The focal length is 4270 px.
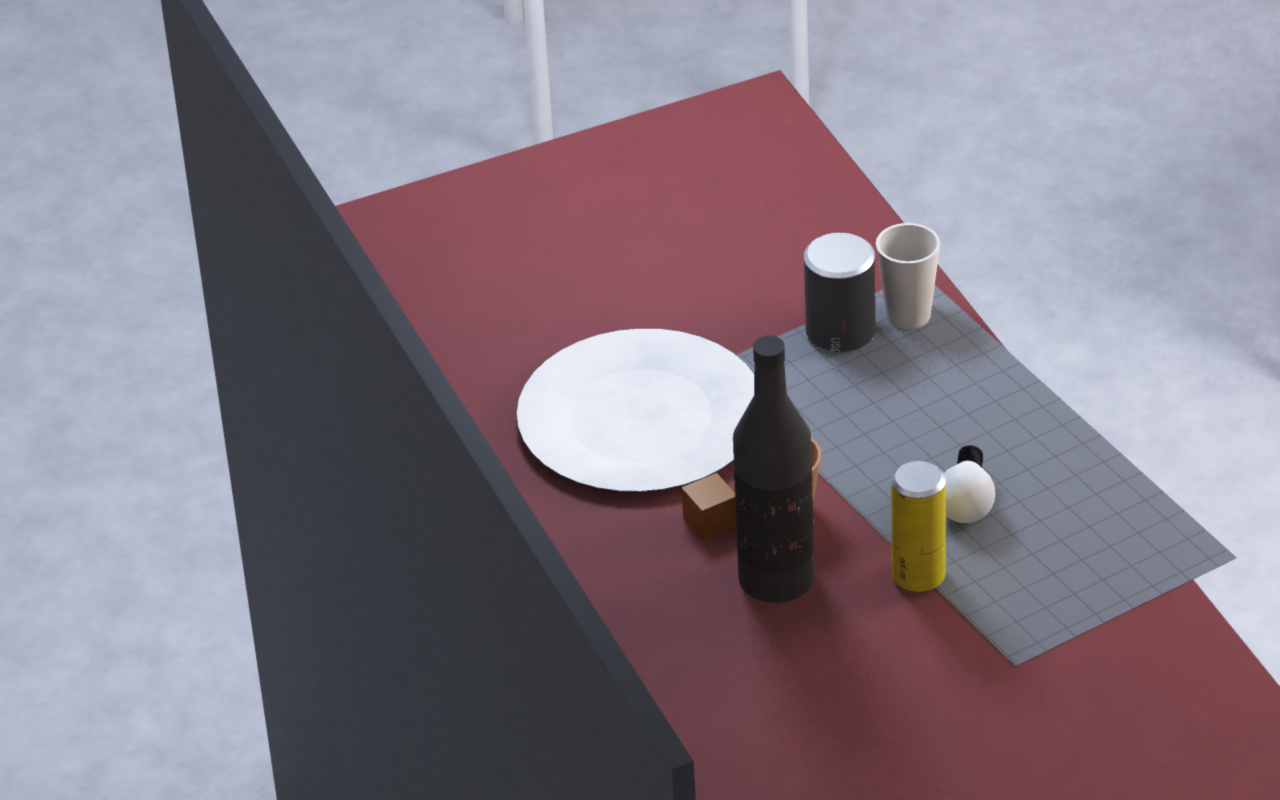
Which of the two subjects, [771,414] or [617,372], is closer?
[771,414]

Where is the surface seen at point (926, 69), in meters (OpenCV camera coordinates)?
(0.431, -0.497, 6.421)

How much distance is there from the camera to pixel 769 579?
4.208 metres

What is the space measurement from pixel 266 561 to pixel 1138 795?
1.265 meters

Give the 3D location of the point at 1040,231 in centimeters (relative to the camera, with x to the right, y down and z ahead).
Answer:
(57.3, -24.1, 611.6)

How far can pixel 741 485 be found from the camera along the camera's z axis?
13.607ft

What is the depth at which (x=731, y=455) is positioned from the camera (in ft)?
14.353

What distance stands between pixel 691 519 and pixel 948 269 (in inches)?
71.58

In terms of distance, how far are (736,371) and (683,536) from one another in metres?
0.244

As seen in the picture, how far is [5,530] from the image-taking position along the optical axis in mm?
5733

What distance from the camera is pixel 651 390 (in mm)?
4472

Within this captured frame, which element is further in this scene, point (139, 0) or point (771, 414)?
point (139, 0)

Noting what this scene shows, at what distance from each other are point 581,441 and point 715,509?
0.201m

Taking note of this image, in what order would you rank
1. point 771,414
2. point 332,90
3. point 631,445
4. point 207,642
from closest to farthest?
point 771,414 → point 631,445 → point 207,642 → point 332,90

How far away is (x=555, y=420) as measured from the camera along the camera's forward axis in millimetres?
4436

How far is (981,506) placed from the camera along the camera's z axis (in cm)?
426.8

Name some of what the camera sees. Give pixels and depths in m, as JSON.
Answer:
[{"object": "cube", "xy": [709, 506], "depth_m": 4.279}, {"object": "plate", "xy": [636, 409], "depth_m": 4.451}]

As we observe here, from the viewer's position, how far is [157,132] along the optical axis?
6389 mm
